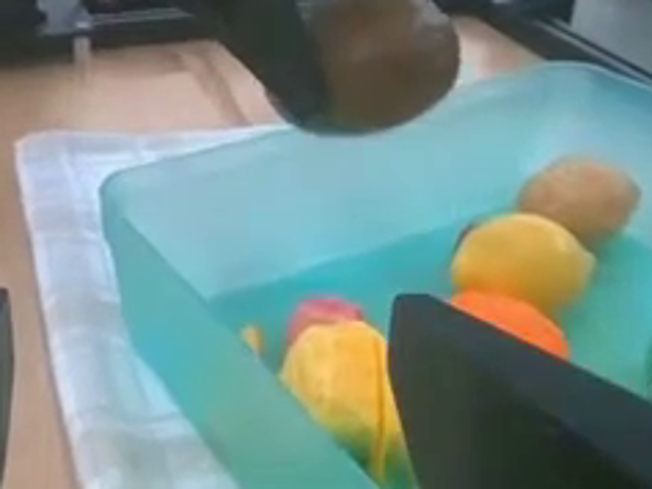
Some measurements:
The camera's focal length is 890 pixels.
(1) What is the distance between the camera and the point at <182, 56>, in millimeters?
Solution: 621 millimeters
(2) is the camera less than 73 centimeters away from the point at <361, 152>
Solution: yep
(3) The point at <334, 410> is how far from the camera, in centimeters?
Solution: 28 centimeters
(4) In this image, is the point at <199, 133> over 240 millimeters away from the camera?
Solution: yep
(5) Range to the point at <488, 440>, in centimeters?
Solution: 9 centimeters
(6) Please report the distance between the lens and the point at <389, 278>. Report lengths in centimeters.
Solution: 40 centimeters
